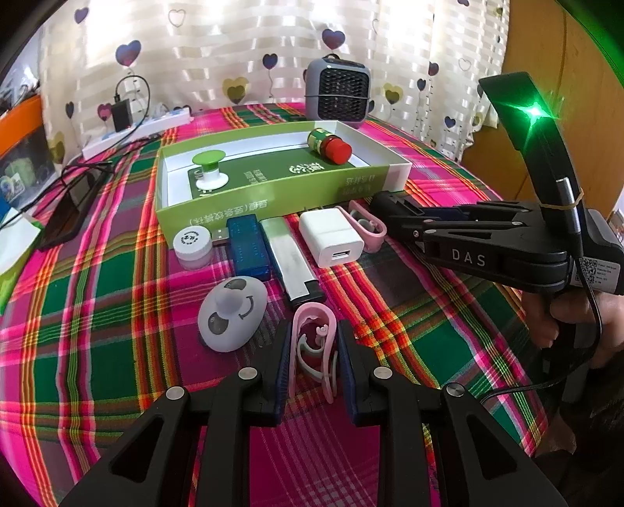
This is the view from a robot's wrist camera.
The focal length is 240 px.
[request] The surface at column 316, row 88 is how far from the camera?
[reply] Roughly 31.1 cm.
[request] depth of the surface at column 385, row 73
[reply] Roughly 53.4 cm.
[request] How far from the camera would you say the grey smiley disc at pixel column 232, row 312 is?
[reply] Roughly 10.9 cm.
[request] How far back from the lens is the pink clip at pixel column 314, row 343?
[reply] Roughly 11.4 cm.
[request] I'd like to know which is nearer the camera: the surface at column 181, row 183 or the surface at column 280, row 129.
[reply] The surface at column 181, row 183.
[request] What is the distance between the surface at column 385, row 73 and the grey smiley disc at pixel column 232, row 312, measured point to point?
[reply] Roughly 78.7 cm.
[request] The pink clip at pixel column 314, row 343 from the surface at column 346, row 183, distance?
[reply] Roughly 13.9 cm.
